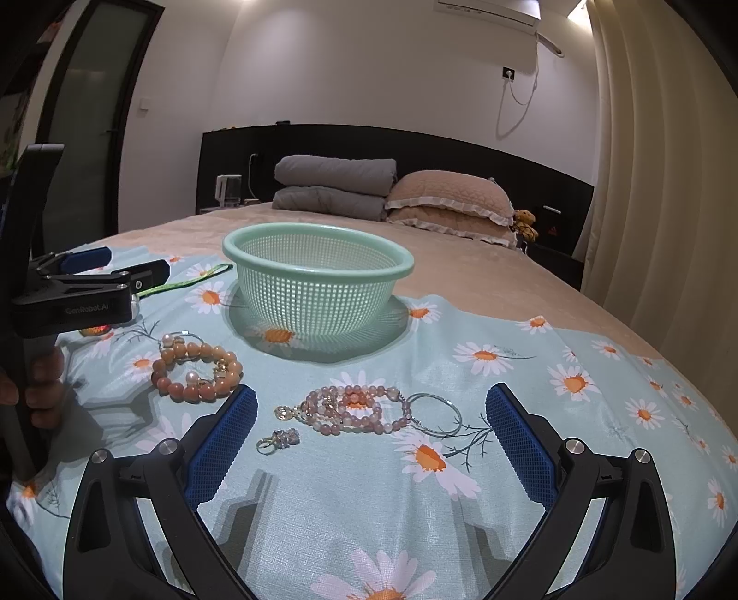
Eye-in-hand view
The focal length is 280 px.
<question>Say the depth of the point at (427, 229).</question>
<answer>1.36 m</answer>
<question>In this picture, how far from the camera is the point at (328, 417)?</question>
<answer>0.18 m</answer>
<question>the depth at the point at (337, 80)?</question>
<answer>1.51 m</answer>
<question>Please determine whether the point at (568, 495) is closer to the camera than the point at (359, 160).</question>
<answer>Yes</answer>
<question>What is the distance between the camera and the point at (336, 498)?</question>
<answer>0.12 m</answer>
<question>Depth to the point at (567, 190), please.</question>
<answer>1.43 m</answer>
